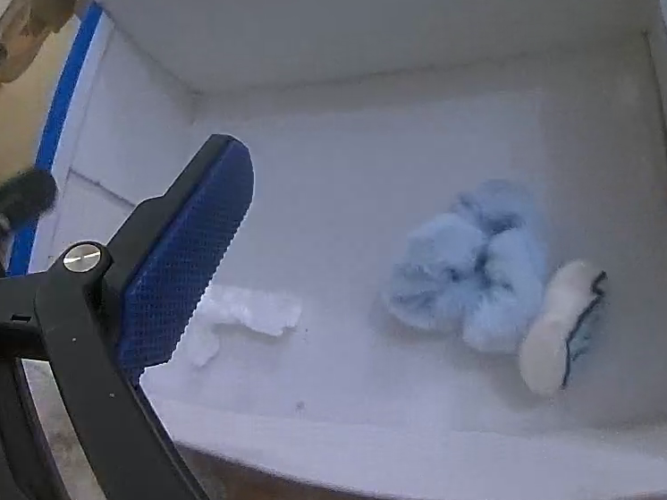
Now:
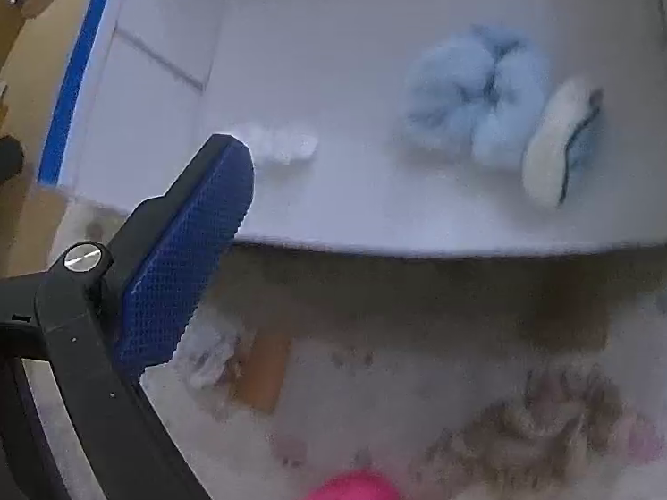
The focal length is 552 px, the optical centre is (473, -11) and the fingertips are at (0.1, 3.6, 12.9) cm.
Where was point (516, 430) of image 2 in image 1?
out of view
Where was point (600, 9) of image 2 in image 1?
[603, 170]
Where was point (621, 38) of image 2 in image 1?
[627, 206]
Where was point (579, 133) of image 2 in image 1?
[581, 324]
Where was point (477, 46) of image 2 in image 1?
[468, 225]
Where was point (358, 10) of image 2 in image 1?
[335, 158]
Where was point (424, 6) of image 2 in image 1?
[407, 159]
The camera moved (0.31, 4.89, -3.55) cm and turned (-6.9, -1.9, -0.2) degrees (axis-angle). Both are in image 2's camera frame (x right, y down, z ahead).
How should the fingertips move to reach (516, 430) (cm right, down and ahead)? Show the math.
In image 1: out of view, so can't triangulate
Depth ~ 19.3 cm
Right of the camera ~ 2.0 cm
Down from the camera ~ 20.3 cm
Offset = (right, down, depth) - fingertips = (2.0, 20.3, 19.3) - (0.1, 3.6, 12.9) = (1.9, 16.7, 6.4) cm
Between the fingers? no
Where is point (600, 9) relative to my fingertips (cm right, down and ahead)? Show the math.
In image 1: (603, 170)
Lens distortion: too large to triangulate
Depth ~ 31.3 cm
Right of the camera = (x - centre x) * depth / focal length = (600 - 473) * 31.3 / 552 = 7.2 cm
Down from the camera = (y - centre y) * depth / focal length = (9 - (-11)) * 31.3 / 552 = 1.1 cm
Offset = (right, down, depth) - fingertips = (7.2, 1.1, 31.3) - (0.1, 3.6, 12.9) = (7.1, -2.5, 18.4) cm
Between the fingers? no
